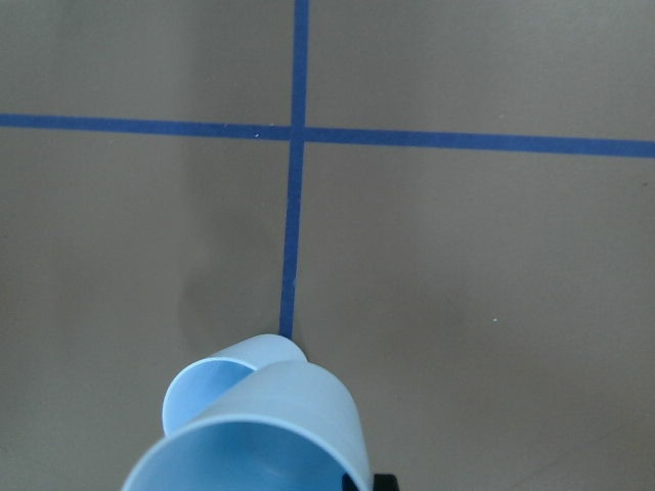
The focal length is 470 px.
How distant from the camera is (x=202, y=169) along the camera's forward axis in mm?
335

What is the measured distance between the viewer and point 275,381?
0.597 feet

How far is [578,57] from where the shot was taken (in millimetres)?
285

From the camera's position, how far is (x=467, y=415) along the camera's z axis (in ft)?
1.040

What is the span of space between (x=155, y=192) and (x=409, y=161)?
0.182m

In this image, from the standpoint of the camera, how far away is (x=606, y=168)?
287 mm

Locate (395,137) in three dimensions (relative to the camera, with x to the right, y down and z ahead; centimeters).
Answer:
(4.5, -7.0, 30.8)

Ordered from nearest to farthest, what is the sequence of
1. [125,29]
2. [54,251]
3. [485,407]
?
[485,407] < [125,29] < [54,251]

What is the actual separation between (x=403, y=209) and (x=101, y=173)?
222 millimetres

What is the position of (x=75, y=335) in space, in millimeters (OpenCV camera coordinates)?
(-194, 70, 367)

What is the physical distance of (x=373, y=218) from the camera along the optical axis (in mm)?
316

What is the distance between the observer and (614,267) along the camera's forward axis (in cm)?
29.2

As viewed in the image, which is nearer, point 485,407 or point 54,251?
point 485,407

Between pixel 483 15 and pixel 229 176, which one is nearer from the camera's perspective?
pixel 483 15

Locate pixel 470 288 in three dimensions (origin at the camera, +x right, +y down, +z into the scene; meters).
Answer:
(0.094, 0.029, 0.309)

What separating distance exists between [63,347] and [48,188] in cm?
12.3

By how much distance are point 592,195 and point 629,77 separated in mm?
73

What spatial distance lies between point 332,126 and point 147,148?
135mm

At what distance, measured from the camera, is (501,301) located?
1.003ft

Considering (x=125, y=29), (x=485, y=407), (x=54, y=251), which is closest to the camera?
(x=485, y=407)

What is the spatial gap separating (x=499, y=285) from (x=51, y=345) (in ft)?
1.109

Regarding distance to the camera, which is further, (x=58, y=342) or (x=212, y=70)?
(x=58, y=342)

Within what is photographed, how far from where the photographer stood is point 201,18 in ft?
1.071
